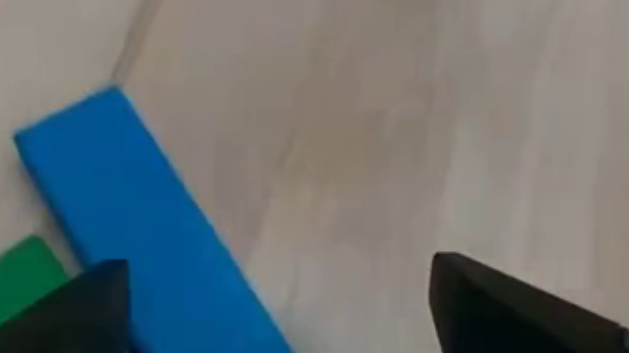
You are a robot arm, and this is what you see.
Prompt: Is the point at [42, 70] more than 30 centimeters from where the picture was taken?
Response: No

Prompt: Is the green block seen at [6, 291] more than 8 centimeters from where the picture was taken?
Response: Yes

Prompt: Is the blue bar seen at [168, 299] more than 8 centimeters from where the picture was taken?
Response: Yes

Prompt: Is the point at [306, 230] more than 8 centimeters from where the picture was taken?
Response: Yes

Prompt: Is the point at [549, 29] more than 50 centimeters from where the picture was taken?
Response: No

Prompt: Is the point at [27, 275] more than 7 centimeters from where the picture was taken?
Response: Yes

